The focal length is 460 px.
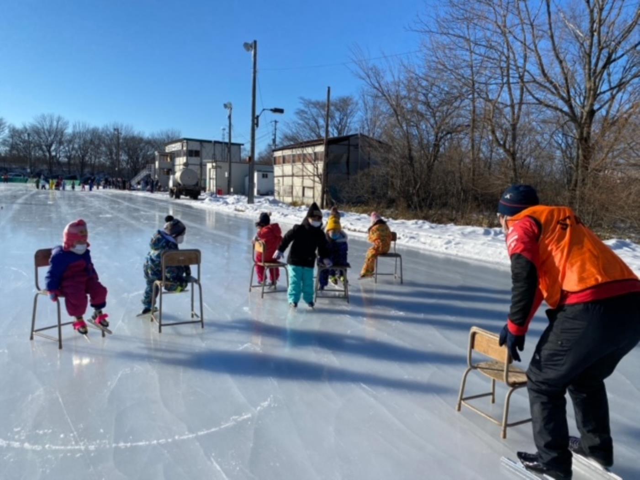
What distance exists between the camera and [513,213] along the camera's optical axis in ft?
8.52

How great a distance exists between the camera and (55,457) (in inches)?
106

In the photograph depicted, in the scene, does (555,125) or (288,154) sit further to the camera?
(288,154)

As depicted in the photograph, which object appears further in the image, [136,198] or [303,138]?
[303,138]

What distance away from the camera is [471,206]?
1867 centimetres

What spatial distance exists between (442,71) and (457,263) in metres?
9.58

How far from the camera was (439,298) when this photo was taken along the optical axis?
6.82m

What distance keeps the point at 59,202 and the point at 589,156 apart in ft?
86.9

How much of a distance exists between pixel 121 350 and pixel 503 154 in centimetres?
1625

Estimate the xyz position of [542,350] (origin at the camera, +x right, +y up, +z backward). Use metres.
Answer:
(1.17, -0.58, -2.42)

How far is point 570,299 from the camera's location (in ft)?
7.59

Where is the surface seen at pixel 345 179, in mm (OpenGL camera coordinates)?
(1537, 3622, -27641)

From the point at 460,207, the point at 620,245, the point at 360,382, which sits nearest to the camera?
the point at 360,382

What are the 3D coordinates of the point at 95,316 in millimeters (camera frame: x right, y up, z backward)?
(-2345, -801, -4801)

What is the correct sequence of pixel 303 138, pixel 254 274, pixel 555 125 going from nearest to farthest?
pixel 254 274, pixel 555 125, pixel 303 138

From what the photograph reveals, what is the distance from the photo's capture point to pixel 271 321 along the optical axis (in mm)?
5379

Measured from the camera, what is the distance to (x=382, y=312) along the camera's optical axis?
598 centimetres

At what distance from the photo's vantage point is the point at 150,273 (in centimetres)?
526

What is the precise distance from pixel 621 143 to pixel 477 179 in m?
6.85

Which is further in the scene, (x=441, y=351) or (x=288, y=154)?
(x=288, y=154)

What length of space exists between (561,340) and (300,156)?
28.6 meters

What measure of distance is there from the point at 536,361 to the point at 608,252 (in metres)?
0.68

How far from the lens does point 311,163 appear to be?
93.9ft
